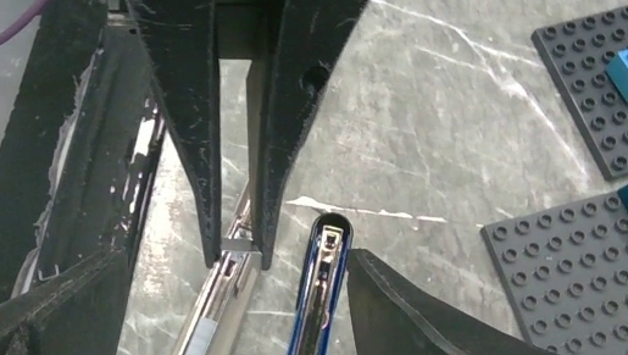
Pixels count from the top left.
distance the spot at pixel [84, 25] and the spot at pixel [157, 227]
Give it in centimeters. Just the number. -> 19.1
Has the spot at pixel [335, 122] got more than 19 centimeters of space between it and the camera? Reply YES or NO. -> YES
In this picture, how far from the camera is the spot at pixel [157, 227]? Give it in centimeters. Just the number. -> 37.5
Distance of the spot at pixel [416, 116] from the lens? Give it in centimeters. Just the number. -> 41.4
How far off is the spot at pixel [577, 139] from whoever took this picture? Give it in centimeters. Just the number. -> 41.2
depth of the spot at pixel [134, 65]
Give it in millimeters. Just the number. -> 421
